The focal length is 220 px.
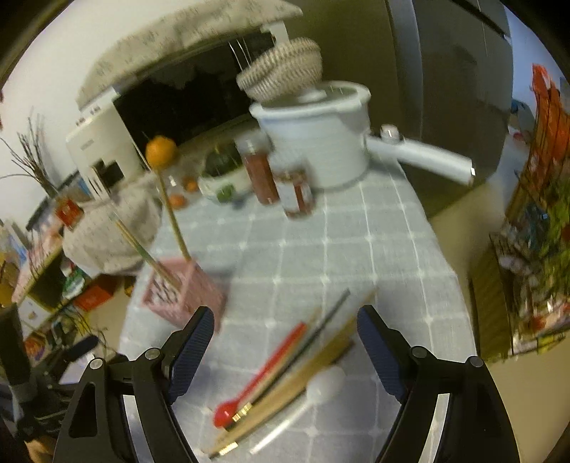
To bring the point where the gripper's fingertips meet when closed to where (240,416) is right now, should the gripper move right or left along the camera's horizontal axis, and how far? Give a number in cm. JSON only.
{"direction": "left", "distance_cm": 5.8}

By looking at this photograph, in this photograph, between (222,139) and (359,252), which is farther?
(222,139)

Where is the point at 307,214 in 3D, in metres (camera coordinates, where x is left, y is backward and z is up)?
(-0.039, -0.394, 0.066)

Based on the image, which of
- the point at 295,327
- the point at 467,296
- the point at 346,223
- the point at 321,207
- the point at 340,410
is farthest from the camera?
the point at 467,296

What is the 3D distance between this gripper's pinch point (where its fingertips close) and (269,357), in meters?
0.167

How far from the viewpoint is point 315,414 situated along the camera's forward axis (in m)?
0.201

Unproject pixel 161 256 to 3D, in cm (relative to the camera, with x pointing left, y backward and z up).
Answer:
(27.6, -42.7, -1.3)

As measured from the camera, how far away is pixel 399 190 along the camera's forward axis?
37.8 centimetres

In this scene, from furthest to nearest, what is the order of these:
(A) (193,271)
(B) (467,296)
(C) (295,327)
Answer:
(B) (467,296) → (C) (295,327) → (A) (193,271)

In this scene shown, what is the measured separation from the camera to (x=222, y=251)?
0.395 metres

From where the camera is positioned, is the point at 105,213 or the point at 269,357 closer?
the point at 269,357

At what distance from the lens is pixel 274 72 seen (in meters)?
0.279

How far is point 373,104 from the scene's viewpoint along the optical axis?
18.20 inches

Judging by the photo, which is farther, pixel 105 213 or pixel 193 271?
pixel 105 213

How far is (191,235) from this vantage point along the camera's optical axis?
44.4 centimetres

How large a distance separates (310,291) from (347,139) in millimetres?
258

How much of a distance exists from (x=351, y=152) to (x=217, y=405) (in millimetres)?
451

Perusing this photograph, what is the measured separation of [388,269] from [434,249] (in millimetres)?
88

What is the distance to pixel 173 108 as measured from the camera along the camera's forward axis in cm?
41.9

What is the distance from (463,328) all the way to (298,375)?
0.226 meters

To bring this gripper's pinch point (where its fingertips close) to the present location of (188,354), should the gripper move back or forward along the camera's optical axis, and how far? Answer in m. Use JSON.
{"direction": "back", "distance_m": 0.049}

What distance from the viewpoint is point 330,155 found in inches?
13.75

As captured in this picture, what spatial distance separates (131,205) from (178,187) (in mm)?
197

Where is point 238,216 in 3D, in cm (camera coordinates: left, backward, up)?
(10.0, -44.4, 7.0)

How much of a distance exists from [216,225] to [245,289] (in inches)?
6.90

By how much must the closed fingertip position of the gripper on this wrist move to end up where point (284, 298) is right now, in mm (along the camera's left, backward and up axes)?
(5, -180, -32)

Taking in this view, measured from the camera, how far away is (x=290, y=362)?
9.79 inches
